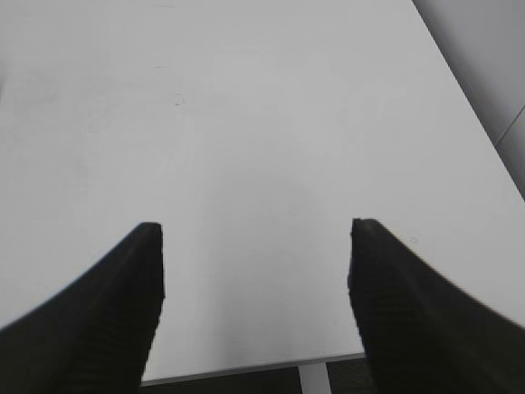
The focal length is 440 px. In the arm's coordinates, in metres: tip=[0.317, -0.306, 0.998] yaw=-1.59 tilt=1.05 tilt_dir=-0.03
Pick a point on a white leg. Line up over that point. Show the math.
White leg: pixel (314, 379)
Spot straight below the gripper: below the picture
Offset right in the picture ≈ 0.052 m
Offset up in the picture ≈ 0.011 m
Picture right, in the arm's axes = (cos(yaw), sin(yaw)) = (cos(-1.59), sin(-1.59)) = (-0.019, -1.000)
Picture up, in the arm's axes = (-sin(yaw), cos(yaw)) = (1.000, -0.019)
Move = offset right × picture right + offset up × picture up = 0.052 × (-0.019, -1.000) + 0.011 × (1.000, -0.019) = (0.010, -0.052) m
Target = tip + move = (0.317, -0.306) + (0.010, -0.052) = (0.327, -0.358) m
Distance to move = √(0.010² + (-0.052)²) = 0.053 m
Lined up to begin with (within 0.02 m)? 0.053 ≥ 0.02, so no
